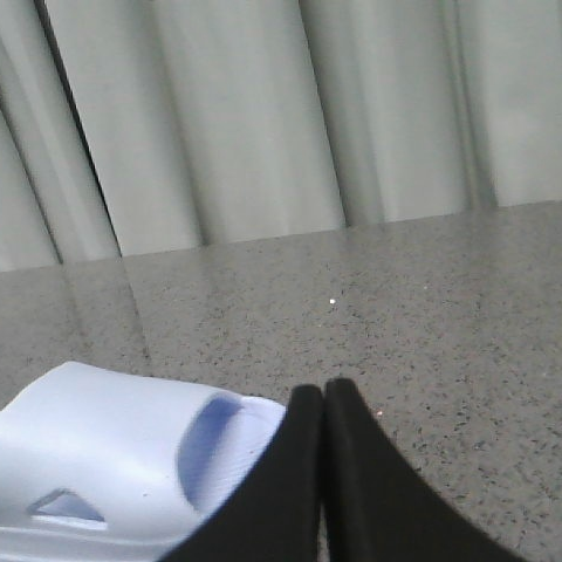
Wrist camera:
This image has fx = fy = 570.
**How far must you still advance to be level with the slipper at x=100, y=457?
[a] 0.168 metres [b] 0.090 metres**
b

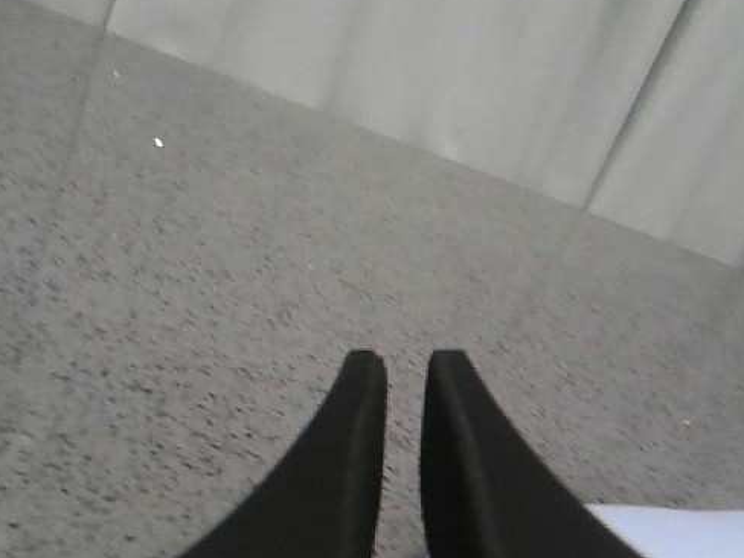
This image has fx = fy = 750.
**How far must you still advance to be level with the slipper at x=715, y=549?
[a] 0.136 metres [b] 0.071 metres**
b

